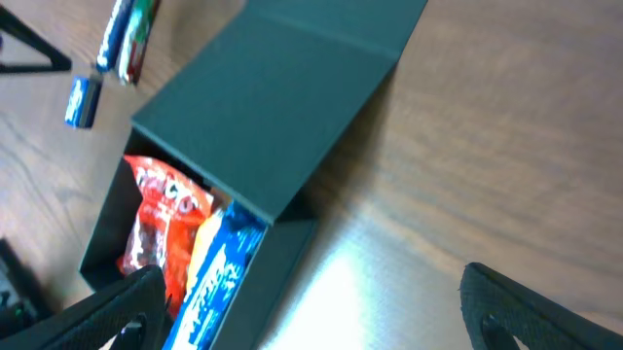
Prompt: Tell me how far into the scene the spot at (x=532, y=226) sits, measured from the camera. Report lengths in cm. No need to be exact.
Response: Its depth is about 23 centimeters.

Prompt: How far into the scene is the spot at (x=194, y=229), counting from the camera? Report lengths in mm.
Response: Its depth is about 326 millimeters.

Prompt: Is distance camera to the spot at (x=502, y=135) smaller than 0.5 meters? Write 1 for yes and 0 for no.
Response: 1

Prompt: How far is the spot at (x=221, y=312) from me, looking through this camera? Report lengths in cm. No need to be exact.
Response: 25 centimeters.

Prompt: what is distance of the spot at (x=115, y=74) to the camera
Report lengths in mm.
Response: About 474 millimeters.

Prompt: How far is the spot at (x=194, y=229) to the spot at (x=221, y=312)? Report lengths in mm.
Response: approx 102 millimeters

